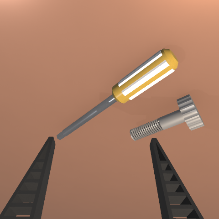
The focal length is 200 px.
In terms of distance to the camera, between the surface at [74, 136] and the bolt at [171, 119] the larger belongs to the surface at [74, 136].
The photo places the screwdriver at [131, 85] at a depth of 151 mm.
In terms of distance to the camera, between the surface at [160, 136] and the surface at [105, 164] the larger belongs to the surface at [105, 164].
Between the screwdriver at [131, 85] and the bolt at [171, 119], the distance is 50 mm.
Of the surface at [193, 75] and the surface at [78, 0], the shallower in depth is the surface at [78, 0].
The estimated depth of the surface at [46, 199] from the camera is 332 mm.
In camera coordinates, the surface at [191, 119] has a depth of 159 mm.
